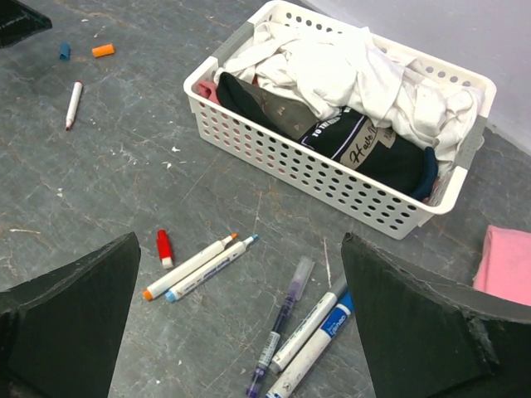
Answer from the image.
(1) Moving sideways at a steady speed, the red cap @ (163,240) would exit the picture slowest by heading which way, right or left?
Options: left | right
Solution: right
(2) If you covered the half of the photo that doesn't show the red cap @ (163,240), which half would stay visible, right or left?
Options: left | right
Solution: left
